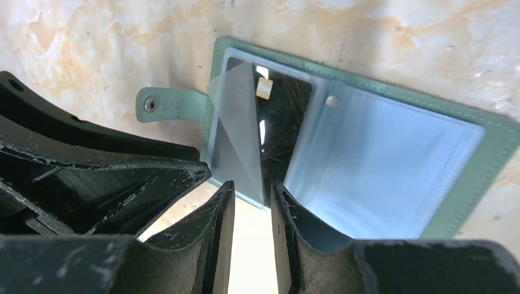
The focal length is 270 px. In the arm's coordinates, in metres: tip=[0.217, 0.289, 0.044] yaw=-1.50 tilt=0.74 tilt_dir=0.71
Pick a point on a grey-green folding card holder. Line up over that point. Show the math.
Grey-green folding card holder: at (498, 142)
Going straight down, the gripper lands at: (273, 169)
Error right in the image ≈ 0.109 m
Error up in the image ≈ 0.032 m
Image right, in the arm's axes = (cos(yaw), sin(yaw)) = (cos(-1.50), sin(-1.50)) = (0.071, -0.997)
Image up, in the arm's axes = (-sin(yaw), cos(yaw)) = (0.997, 0.071)
Move = error right × image right + error up × image up = 0.109 × (0.071, -0.997) + 0.032 × (0.997, 0.071) = (0.040, -0.106) m
New position = tip + move = (0.217, 0.289) + (0.040, -0.106) = (0.257, 0.183) m
Distance to move = √(0.040² + (-0.106)²) = 0.113 m
Already lined up (within 0.02 m)? 0.113 ≥ 0.02, so no
